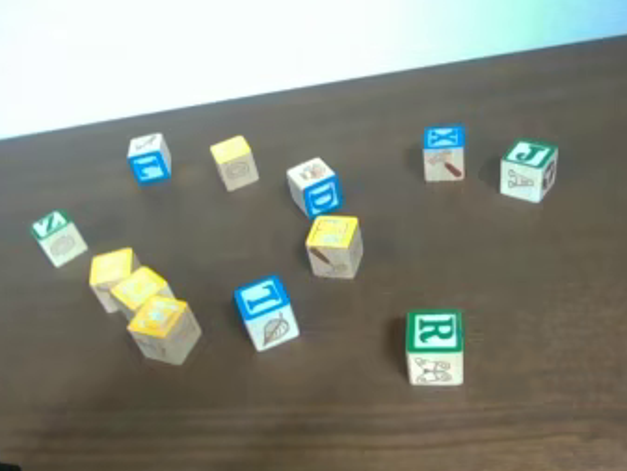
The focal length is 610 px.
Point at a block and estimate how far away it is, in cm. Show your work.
Pixel: (436, 324)
Edge pixels: (435, 309), (435, 384)
Span in pixels = 384 - 309 = 75 px
Physical span ≈ 4.2 cm
Distance = focal length × physical span / span in pixels = 610 × 4.2 / 75 = 34.2 cm
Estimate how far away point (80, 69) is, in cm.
63.3
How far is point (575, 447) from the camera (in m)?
0.302
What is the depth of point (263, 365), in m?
0.381
